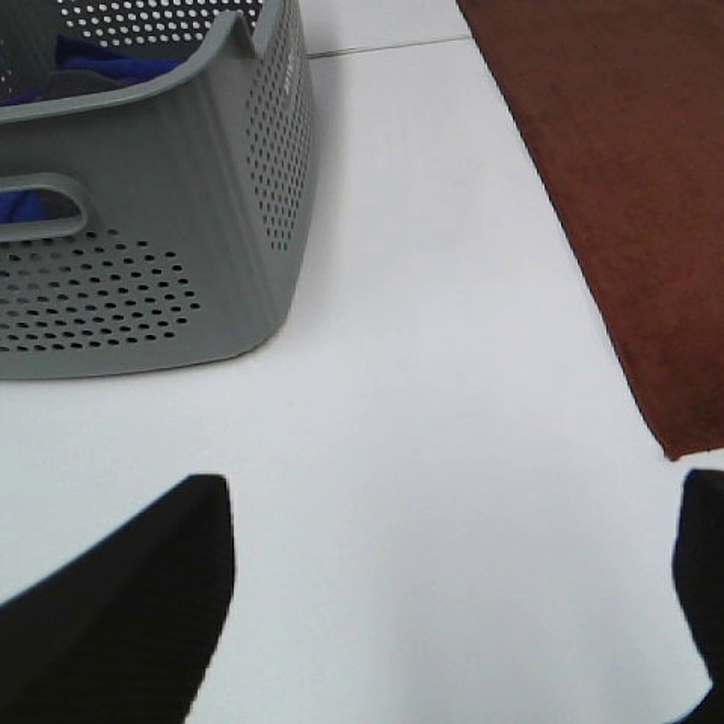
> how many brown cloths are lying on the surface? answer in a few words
just one brown cloth
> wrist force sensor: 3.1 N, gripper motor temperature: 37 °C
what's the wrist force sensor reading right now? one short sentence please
the wrist force sensor reads 3.1 N.
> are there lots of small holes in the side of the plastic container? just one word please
yes
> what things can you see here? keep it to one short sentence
a grey plastic basket with some blue and dark fabric in it, a brown cloth, a white surface and the black gripper fingers.
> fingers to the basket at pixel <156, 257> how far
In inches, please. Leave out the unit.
12.0
